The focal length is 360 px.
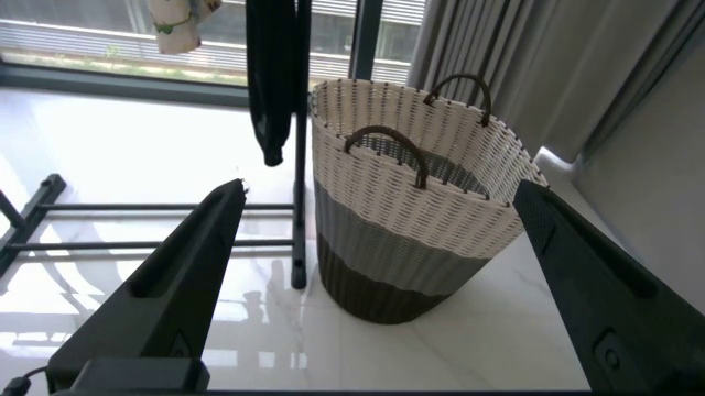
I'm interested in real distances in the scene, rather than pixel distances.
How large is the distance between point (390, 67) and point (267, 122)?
845 mm

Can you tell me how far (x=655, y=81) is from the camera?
115.8cm

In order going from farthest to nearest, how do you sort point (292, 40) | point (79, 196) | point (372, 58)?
point (372, 58) → point (79, 196) → point (292, 40)

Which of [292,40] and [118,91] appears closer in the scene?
[292,40]

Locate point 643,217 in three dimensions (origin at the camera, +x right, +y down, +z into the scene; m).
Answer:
(0.926, 0.072, 1.095)

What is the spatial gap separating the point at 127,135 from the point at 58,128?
8.53 inches

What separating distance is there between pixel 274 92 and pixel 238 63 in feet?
2.630

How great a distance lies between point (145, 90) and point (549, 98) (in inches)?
58.33

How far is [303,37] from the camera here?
63.8 centimetres

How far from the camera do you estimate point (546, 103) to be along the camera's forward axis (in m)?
1.303

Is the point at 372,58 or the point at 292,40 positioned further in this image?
the point at 372,58

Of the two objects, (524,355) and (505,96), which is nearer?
(524,355)

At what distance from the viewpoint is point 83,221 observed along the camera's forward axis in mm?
899

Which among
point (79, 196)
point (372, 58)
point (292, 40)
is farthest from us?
point (372, 58)

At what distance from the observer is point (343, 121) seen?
0.859 meters

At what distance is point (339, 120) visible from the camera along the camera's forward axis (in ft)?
2.802

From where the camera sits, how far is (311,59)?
4.363ft

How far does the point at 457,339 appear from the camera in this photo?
0.816 m

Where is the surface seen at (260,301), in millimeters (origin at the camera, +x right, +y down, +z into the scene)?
(-205, 247, 815)

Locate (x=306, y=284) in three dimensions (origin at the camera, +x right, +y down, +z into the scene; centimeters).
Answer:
(-10.4, 22.0, 87.1)

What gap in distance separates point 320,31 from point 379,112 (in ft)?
1.977

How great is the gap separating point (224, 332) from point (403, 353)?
39.1 cm

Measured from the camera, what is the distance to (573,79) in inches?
48.97
